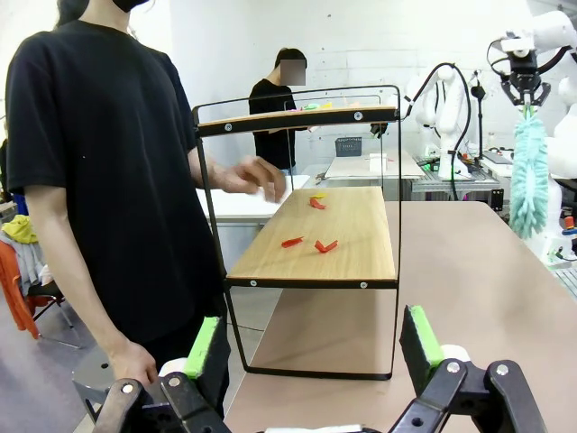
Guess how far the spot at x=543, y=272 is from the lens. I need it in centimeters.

Approx. 57.4 cm.

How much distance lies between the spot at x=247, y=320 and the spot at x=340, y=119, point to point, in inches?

Approx. 75.5 in.

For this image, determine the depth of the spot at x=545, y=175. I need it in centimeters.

Approx. 38.5 cm.

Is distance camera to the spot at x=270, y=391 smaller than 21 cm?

No.

